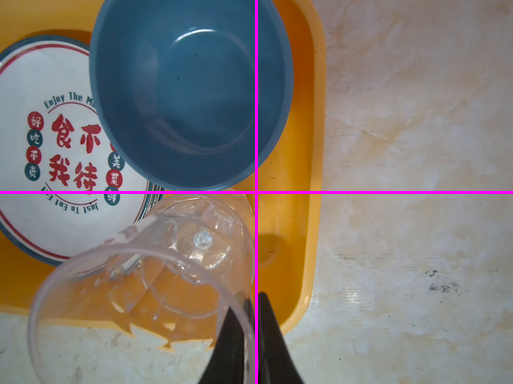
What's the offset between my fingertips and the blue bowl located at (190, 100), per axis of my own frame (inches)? 2 left, 3 up, 4 forward
